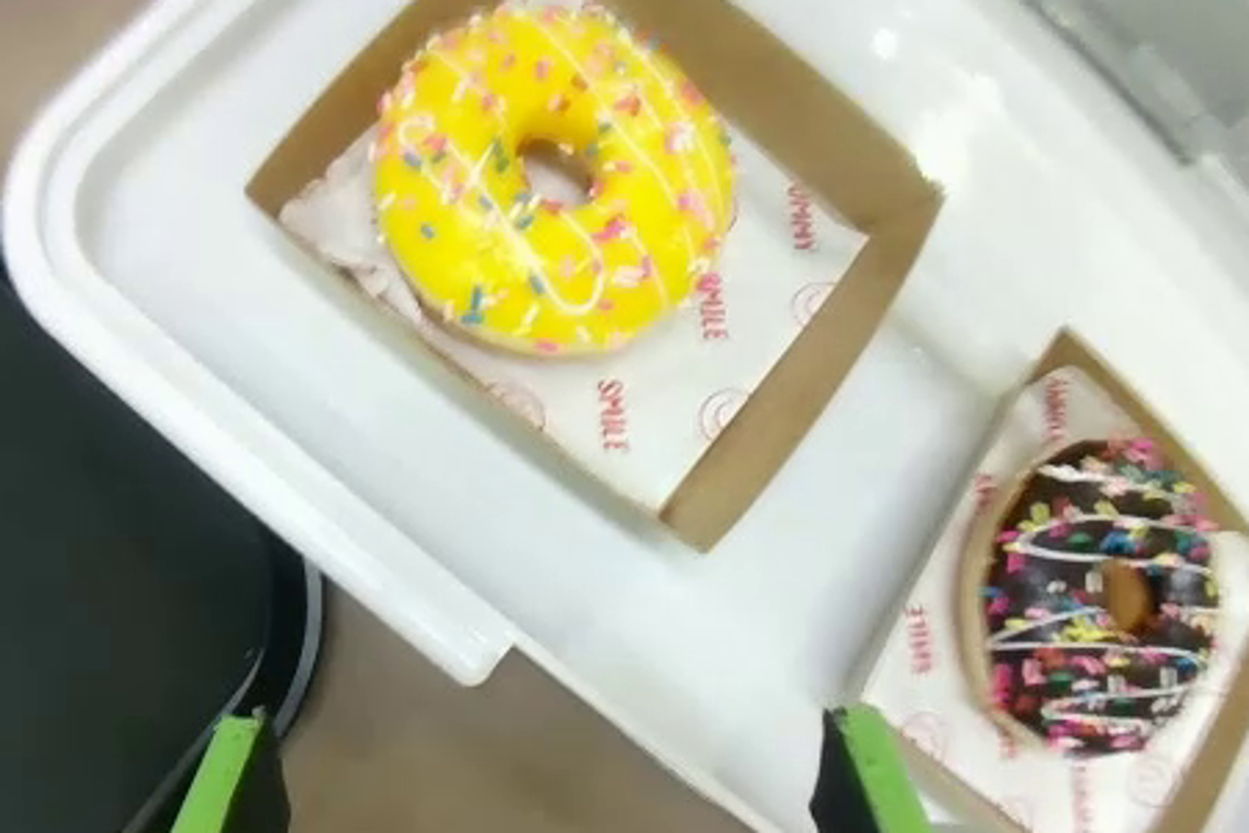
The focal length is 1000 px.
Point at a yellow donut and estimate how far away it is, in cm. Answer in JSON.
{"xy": [530, 272], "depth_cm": 23.1}
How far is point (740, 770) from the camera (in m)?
0.25
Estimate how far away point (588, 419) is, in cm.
25.6
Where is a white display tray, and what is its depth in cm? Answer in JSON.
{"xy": [261, 363], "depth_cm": 25.0}
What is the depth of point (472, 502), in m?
0.25
